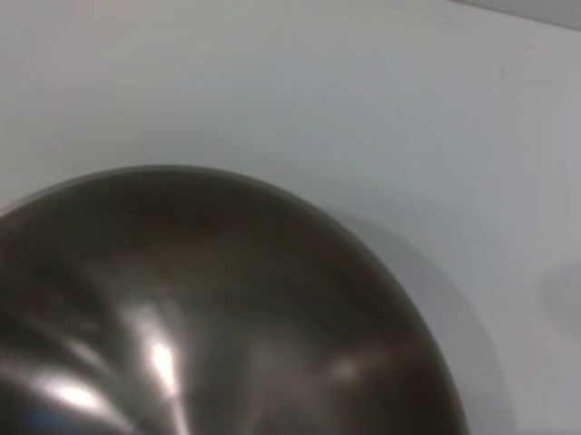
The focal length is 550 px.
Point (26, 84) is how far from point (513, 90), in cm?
29.7
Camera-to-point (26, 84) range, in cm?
33.7
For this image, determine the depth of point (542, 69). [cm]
34.6
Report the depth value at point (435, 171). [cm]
32.0
